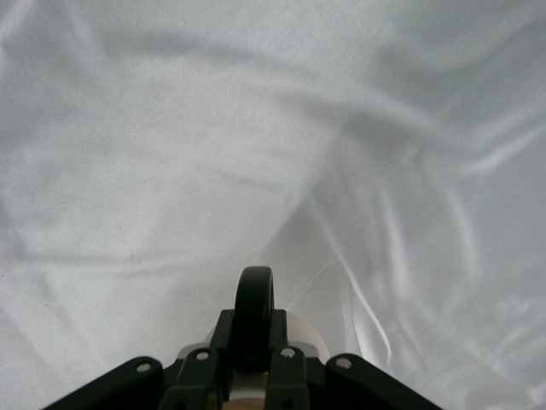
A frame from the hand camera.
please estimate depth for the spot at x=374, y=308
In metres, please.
0.308 metres
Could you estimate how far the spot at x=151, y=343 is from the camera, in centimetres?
31.7 centimetres
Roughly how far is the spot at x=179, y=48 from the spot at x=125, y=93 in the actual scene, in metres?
0.055 metres
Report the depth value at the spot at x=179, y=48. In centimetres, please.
24.7 centimetres
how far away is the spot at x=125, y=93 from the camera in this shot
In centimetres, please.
25.7 centimetres
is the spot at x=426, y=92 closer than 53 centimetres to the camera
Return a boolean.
true
